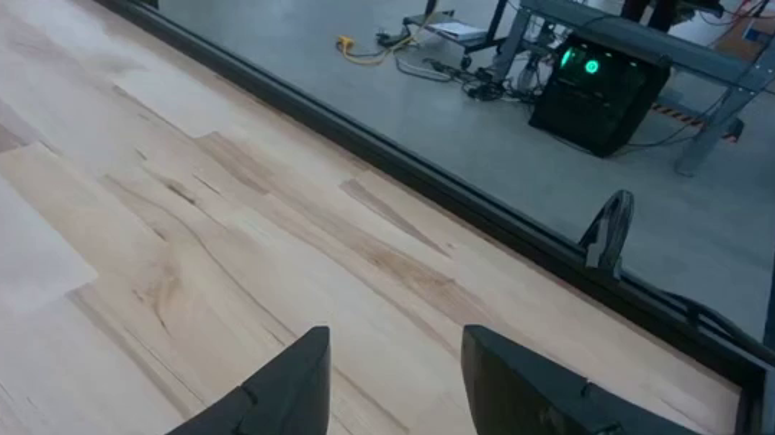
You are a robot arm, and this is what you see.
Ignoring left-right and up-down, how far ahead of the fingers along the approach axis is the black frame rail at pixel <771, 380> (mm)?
137 mm
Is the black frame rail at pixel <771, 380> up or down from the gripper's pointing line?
down
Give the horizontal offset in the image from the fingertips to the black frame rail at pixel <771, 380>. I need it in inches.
right 9.4 in
